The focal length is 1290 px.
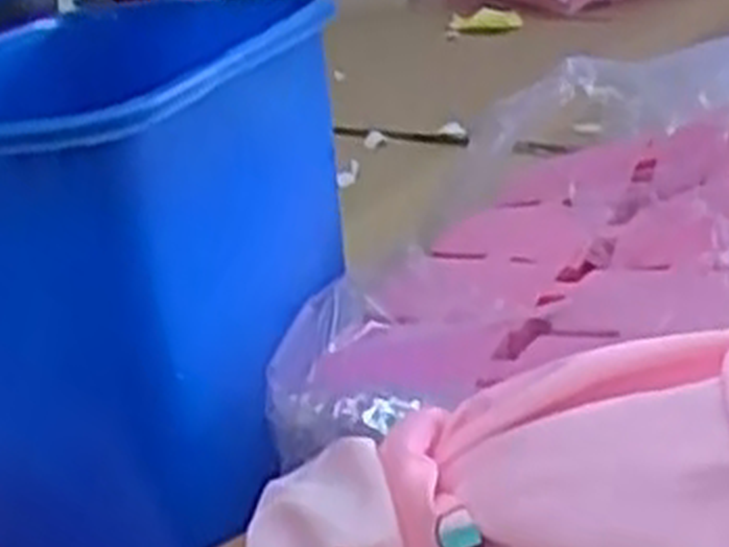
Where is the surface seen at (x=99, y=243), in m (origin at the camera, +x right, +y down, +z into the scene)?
(-0.104, -0.012, 0.511)

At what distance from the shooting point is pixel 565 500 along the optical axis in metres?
0.269

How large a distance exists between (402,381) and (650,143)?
0.294 m

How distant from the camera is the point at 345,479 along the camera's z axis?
0.952ft

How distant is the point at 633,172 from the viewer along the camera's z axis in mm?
751

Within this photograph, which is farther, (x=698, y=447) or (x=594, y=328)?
(x=594, y=328)

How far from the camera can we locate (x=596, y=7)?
1467 mm

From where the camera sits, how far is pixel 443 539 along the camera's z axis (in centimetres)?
26.9

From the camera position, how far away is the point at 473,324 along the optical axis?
62.3cm

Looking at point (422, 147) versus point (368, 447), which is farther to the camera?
point (422, 147)

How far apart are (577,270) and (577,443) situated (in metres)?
0.401

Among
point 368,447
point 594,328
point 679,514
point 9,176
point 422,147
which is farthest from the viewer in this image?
point 422,147

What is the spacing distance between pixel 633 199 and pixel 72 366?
1.088 ft

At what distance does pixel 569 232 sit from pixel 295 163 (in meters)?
0.167

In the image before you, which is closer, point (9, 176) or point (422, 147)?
point (9, 176)

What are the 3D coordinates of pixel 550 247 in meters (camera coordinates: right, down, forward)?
(0.101, -0.014, 0.703)

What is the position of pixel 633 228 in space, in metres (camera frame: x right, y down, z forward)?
(0.145, -0.024, 0.689)

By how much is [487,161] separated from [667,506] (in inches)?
23.72

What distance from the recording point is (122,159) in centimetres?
48.9

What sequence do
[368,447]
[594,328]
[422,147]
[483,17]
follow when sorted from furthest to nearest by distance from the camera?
1. [483,17]
2. [422,147]
3. [594,328]
4. [368,447]

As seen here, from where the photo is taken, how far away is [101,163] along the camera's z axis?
1.594 feet

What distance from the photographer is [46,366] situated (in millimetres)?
549

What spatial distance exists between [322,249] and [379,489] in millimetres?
405
